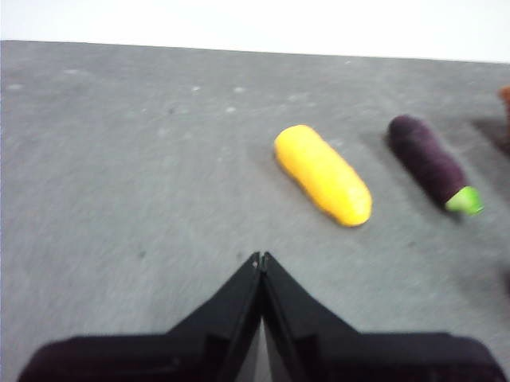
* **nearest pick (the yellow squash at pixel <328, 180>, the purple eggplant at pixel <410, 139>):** the yellow squash
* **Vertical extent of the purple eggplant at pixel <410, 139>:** 3.6 cm
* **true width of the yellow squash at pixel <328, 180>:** 4.5 cm
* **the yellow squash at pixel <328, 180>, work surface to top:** 3.8 cm
